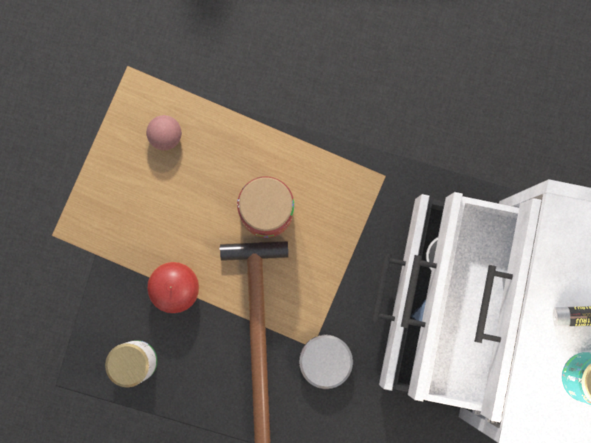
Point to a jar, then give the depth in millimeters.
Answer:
[266,207], 1669 millimeters

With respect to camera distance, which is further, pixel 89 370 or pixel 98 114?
pixel 98 114

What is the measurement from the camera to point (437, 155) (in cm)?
252.6

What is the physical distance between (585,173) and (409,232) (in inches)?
35.35

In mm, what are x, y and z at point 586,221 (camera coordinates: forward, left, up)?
(1484, -392, 1)

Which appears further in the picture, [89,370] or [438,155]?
[438,155]

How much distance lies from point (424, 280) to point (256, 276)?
271mm

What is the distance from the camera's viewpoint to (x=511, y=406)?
1465 millimetres

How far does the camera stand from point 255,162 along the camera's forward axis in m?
1.815

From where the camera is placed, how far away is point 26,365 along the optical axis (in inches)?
97.54

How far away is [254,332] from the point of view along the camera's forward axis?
1.771 m

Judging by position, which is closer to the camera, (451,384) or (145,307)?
(451,384)

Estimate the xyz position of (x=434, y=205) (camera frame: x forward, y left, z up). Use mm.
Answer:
(1741, -220, 25)

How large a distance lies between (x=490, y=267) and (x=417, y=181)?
0.319 m

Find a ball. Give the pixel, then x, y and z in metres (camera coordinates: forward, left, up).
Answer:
(163, 132), at (1.759, 0.210, 0.142)

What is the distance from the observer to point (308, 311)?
1.799 meters

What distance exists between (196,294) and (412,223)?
362 millimetres

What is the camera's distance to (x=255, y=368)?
5.796 ft

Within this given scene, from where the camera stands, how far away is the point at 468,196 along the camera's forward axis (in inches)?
71.52
